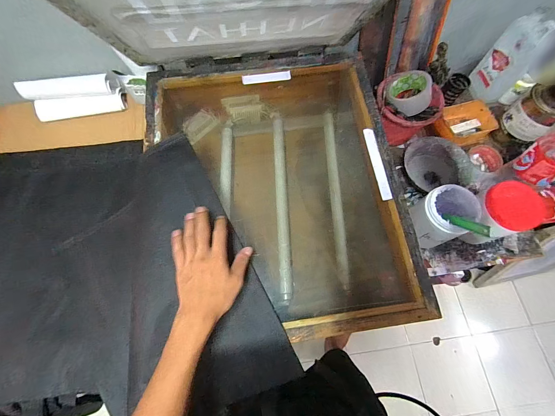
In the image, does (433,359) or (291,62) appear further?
(433,359)

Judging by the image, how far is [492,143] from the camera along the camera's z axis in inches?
29.37

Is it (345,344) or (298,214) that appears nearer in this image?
(298,214)

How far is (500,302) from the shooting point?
1290 millimetres

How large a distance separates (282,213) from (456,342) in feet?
3.961

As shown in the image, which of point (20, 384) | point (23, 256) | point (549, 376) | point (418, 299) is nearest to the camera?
point (418, 299)

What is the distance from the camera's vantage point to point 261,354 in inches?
17.04

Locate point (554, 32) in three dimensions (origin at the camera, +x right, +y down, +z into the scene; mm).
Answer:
(613, -389, 589)

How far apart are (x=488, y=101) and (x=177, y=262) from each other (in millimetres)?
915

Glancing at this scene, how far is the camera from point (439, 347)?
4.099 ft

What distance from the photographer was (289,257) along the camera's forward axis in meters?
0.573

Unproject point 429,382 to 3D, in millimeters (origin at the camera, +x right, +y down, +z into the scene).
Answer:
(687, 789, 1206)

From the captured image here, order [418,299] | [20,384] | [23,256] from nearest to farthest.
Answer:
[418,299]
[20,384]
[23,256]

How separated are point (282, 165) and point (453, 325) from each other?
4.046 ft

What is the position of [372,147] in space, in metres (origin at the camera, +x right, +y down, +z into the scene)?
(0.197, -0.124, 0.555)

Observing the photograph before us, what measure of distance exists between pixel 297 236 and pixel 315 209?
0.078m

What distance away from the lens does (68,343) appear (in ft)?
1.813

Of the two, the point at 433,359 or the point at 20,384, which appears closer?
the point at 20,384

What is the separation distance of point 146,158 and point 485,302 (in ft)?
5.287

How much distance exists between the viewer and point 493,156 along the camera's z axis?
0.674 metres

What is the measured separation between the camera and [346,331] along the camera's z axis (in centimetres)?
44.3

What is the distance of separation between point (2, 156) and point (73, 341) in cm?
51.3

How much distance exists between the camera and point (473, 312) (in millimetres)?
1348
